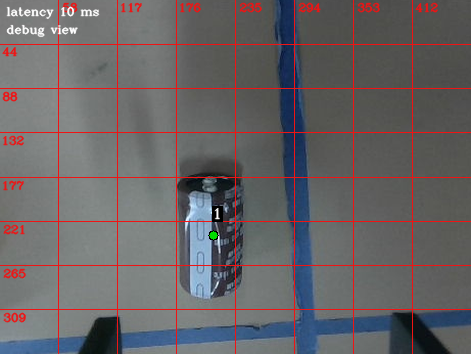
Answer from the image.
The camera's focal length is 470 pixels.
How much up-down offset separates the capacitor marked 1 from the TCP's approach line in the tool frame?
0.019 m up.
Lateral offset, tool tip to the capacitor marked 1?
0.013 m left.
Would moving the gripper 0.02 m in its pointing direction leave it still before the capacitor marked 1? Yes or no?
Yes.
